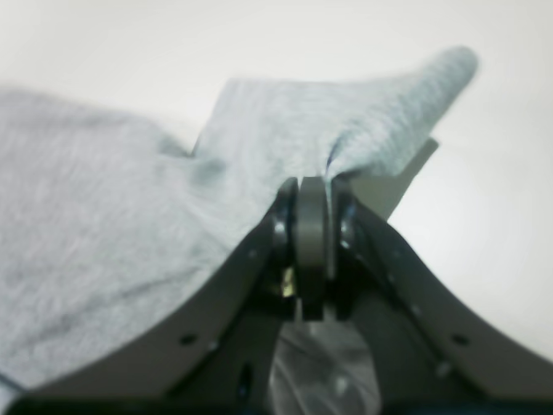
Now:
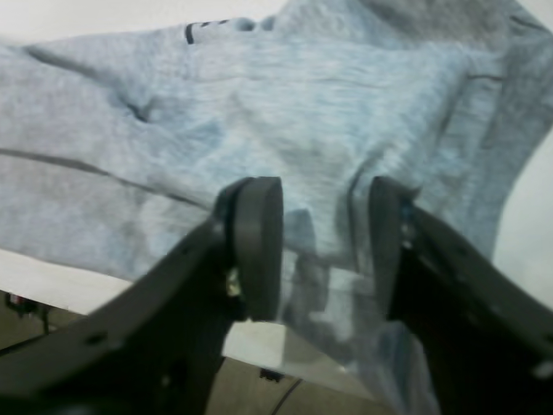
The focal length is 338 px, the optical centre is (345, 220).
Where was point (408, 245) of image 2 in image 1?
on the gripper
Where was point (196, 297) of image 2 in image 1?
on the gripper
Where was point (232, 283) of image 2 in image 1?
on the gripper
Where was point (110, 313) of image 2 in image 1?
on the gripper
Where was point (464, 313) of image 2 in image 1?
on the gripper
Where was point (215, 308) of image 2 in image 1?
on the gripper
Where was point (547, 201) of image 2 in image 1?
out of view
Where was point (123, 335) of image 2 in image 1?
on the gripper
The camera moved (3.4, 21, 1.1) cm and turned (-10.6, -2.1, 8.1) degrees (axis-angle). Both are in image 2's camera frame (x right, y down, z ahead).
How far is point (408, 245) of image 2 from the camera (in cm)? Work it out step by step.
Match in image 1: it moves with the camera, so can't triangulate
Estimated depth ≈ 8.2 cm
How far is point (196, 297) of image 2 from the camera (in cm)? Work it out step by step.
Match in image 1: it moves with the camera, so can't triangulate
Estimated depth ≈ 7.3 cm
